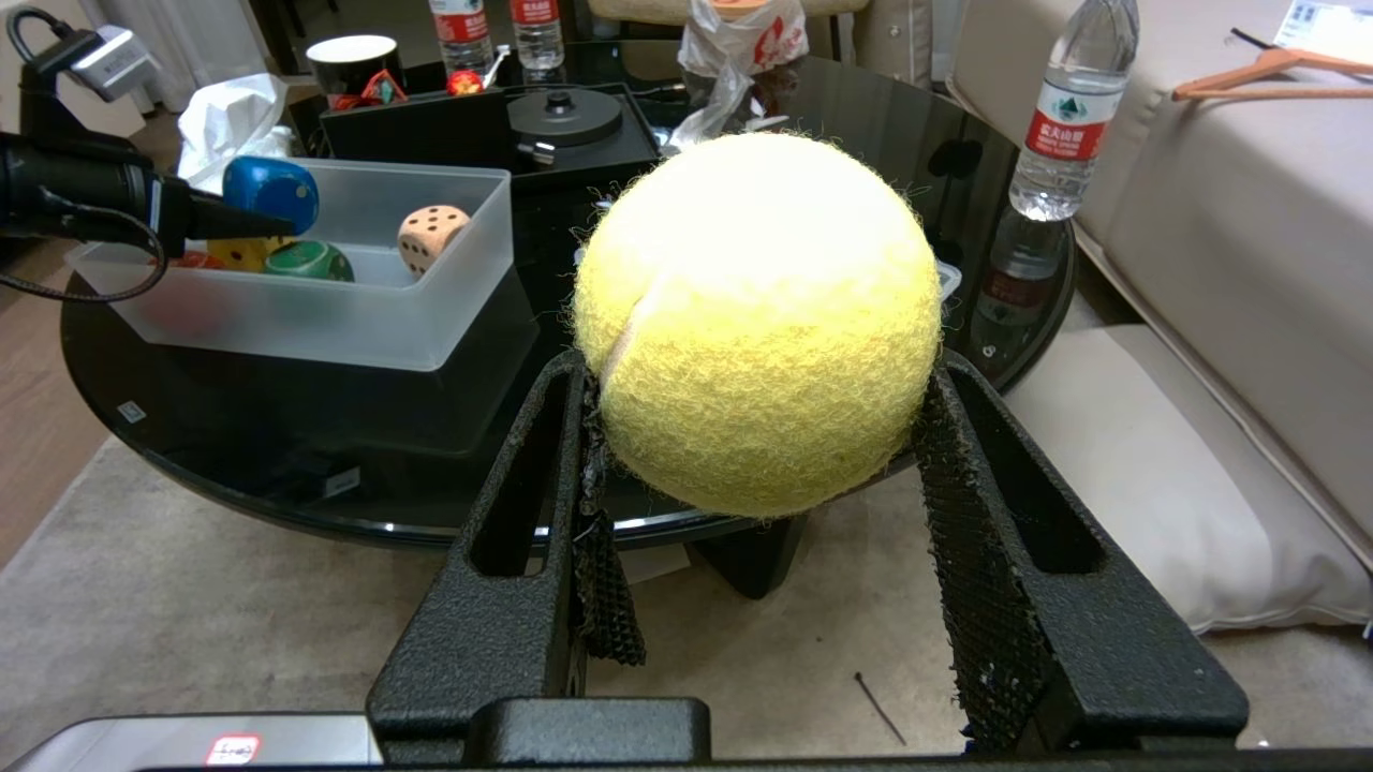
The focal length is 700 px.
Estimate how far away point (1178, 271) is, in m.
0.907
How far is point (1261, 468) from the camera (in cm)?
76.6
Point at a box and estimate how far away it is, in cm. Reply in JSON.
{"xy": [388, 320], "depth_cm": 45.5}
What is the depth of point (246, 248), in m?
0.492
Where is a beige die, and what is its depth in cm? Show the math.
Pixel: (431, 226)
Endpoints: (403, 260), (448, 206)
Span in pixels = √((448 − 403)² + (260 − 206)²) = 70 px
Actual span ≈ 5.6 cm
Distance from the camera = focal length × actual span ÷ span in pixels = 700 × 5.6 ÷ 70 = 56.0 cm
